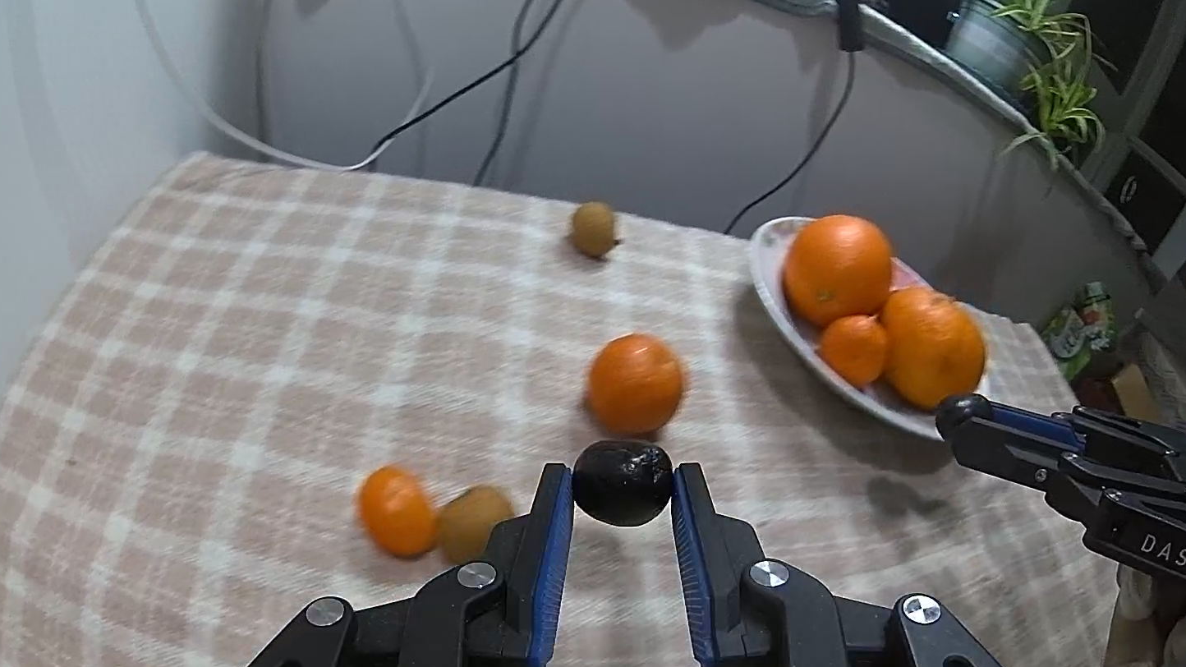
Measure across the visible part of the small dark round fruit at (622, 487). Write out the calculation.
Real span ~ 2.1 cm
Opposite edges: (622, 439), (622, 526)
Apparent span = 526 - 439 = 87 px
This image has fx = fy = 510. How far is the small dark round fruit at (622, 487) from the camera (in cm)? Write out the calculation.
Distance from the camera = focal length * real span / apparent span = 510 * 2.1 / 87 = 12.3 cm
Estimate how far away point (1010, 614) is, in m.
0.18
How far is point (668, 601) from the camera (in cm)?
15.9
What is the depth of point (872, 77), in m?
0.39
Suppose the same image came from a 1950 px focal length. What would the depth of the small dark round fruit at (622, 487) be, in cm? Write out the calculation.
Distance from the camera = focal length * real span / apparent span = 1950 * 2.1 / 87 = 47.1 cm
